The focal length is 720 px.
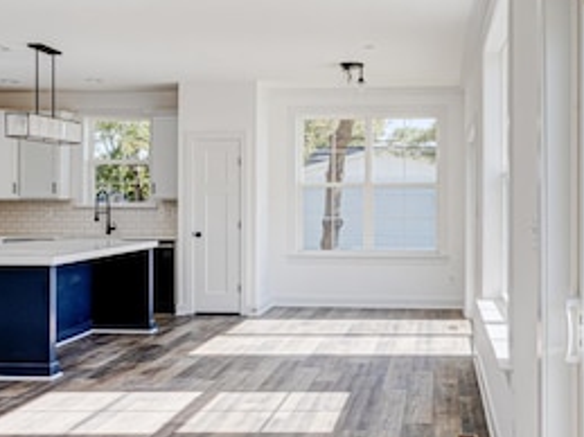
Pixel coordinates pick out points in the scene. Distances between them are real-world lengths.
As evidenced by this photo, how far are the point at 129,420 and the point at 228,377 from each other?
107 cm

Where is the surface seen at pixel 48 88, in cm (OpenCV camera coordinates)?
(-281, -154, 890)

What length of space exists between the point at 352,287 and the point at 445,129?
2152 millimetres

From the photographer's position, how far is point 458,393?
4.76 metres

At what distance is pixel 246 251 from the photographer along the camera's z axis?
812 cm

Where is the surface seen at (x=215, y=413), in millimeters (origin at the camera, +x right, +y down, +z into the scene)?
(-438, 1175, 4519)

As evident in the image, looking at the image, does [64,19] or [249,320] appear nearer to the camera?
[64,19]

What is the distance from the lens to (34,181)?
8.75 metres

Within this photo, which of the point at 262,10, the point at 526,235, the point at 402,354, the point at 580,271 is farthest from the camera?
the point at 402,354

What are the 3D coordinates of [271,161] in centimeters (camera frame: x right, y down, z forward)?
(-21, -70, 875)

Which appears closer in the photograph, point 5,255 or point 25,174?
point 5,255

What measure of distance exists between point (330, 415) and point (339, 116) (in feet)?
15.5

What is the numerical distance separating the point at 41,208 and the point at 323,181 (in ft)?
11.1

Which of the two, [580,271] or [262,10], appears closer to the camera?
[580,271]

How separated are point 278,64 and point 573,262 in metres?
5.51

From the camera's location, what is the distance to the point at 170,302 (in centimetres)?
847

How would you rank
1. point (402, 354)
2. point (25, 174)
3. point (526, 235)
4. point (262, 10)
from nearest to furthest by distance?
point (526, 235)
point (262, 10)
point (402, 354)
point (25, 174)

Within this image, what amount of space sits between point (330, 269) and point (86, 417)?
4447 mm

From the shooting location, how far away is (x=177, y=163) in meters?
8.55

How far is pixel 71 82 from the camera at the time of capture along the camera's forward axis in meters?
8.36

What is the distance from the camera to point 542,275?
77.1 inches

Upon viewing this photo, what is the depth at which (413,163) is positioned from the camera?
8.33 metres

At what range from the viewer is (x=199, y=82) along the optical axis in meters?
8.17
